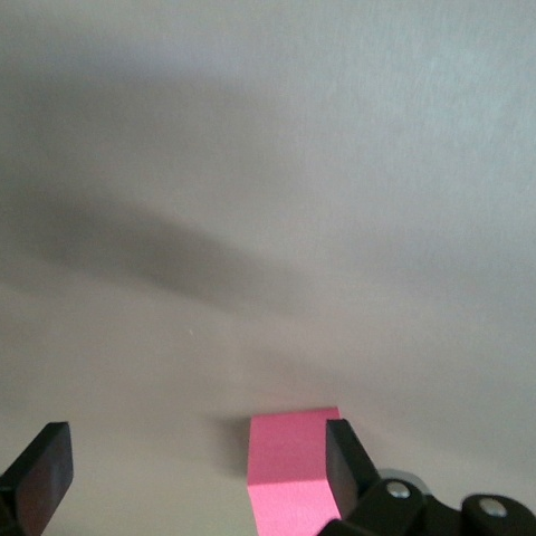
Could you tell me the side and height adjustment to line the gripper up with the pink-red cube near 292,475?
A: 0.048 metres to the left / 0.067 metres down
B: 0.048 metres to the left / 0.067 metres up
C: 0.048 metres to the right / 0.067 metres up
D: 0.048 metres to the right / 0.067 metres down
D
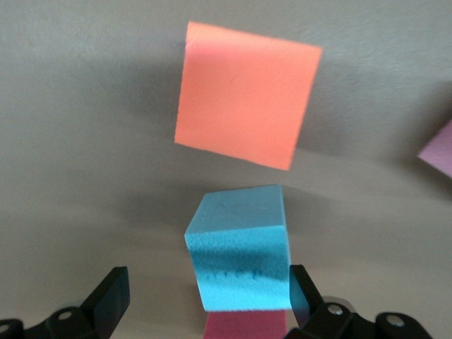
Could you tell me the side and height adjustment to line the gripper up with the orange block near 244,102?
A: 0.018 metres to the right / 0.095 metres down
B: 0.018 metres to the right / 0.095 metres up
B
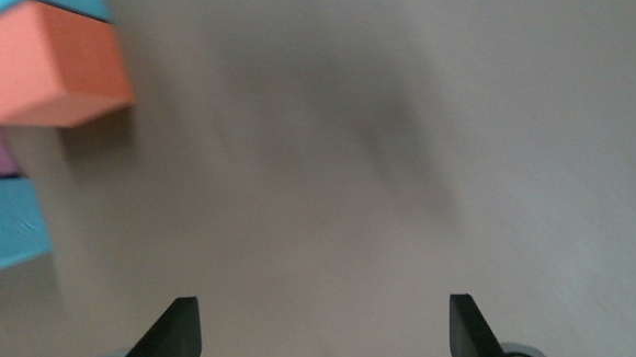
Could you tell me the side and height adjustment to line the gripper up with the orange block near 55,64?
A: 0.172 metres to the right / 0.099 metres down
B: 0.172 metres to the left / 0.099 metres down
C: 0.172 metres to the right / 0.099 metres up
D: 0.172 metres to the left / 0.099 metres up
D
